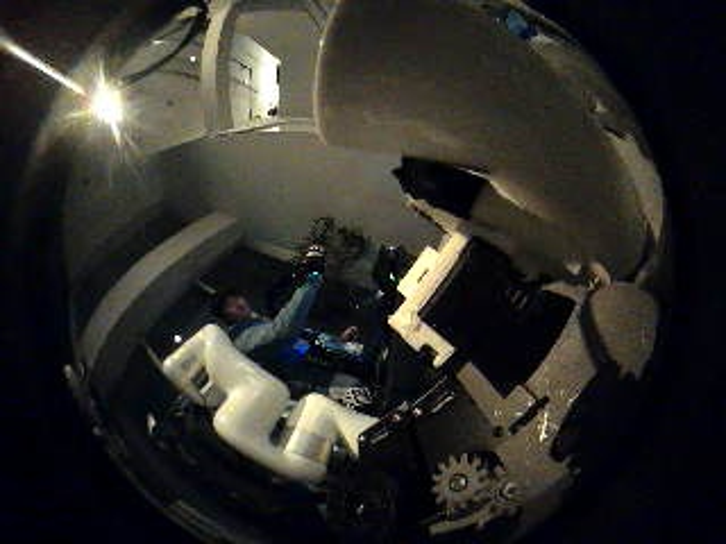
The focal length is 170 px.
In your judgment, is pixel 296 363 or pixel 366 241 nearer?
pixel 296 363

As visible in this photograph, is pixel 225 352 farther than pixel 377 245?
No

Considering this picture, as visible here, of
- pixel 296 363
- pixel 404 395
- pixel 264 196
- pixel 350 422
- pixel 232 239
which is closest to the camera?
pixel 350 422

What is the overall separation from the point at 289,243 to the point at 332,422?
2.812 m

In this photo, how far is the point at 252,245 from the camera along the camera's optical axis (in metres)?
2.949

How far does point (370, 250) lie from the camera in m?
2.280

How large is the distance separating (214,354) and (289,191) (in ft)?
7.377

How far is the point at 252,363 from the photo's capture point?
0.266 m

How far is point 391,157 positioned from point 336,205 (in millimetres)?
836

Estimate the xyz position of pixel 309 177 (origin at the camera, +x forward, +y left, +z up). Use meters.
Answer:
(1.837, 0.599, 1.060)

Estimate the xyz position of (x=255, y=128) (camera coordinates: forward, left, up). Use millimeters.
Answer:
(1629, 1405, 1868)

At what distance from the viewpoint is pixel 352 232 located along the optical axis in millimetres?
2165

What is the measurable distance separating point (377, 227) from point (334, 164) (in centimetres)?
87.3

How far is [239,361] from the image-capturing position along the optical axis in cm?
24.6

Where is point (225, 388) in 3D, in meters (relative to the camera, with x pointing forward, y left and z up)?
(0.209, 0.239, -0.215)

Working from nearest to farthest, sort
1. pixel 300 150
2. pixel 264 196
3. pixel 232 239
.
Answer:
pixel 300 150, pixel 264 196, pixel 232 239

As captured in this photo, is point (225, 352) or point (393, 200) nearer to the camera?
point (225, 352)

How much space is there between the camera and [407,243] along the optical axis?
2.045 m

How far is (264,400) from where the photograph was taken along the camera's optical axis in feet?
0.718

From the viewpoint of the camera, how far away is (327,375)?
81.3cm

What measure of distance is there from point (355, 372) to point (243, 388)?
68.0 cm

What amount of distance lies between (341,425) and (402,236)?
6.433 ft

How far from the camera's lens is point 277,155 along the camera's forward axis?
1728 mm
